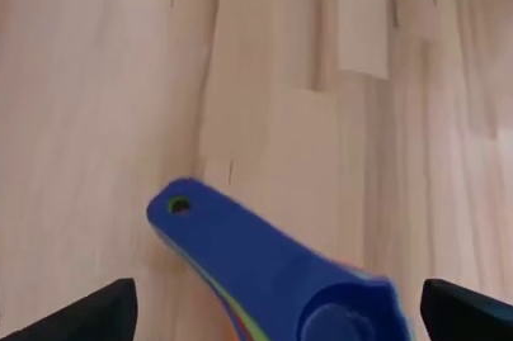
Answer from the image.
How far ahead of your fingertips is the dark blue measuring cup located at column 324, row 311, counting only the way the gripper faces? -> 2.2 inches from the fingertips.
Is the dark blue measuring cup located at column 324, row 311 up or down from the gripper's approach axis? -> The gripper should go down.
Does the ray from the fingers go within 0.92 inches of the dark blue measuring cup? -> no
